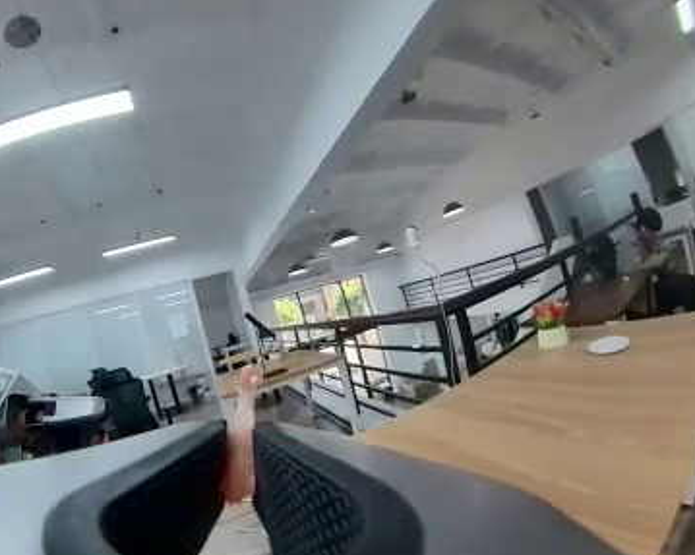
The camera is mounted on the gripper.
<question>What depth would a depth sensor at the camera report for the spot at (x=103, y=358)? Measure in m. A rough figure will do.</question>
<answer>4.1 m</answer>
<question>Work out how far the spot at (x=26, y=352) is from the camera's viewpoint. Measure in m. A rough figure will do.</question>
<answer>3.3 m</answer>
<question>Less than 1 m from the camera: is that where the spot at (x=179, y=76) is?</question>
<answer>no</answer>
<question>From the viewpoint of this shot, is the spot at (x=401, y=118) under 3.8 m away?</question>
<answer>no</answer>
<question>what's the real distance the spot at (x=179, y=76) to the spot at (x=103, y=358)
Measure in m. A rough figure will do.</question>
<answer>5.0 m</answer>
